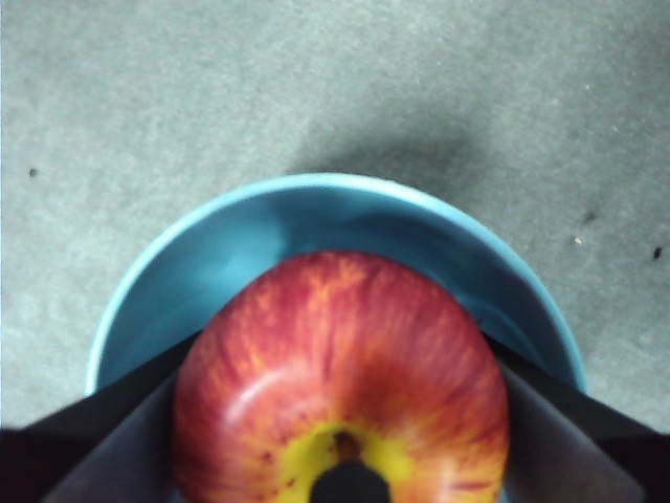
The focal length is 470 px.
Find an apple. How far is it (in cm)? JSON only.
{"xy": [342, 358], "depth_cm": 8.1}
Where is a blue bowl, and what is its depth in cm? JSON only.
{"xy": [259, 224], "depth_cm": 12.9}
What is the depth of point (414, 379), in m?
0.08
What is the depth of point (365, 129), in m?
0.16
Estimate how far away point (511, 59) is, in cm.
15.3
